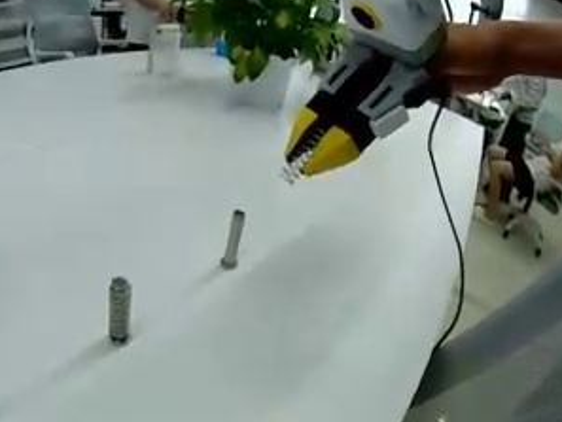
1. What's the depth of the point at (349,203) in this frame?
0.571 metres
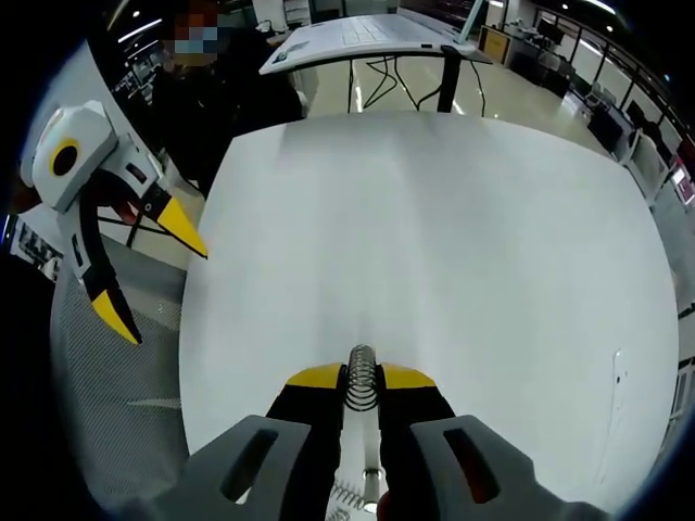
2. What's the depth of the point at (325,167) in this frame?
0.279 metres
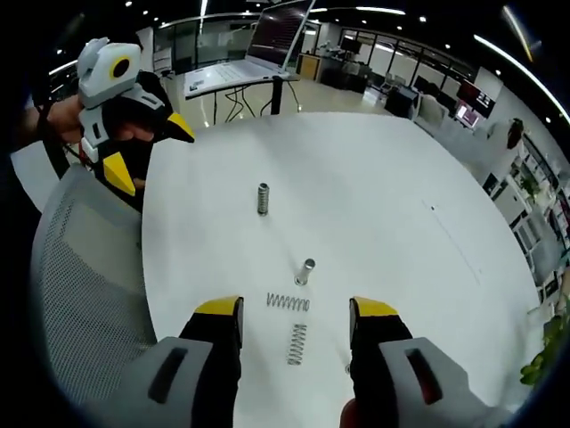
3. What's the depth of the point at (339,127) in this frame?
0.539 metres
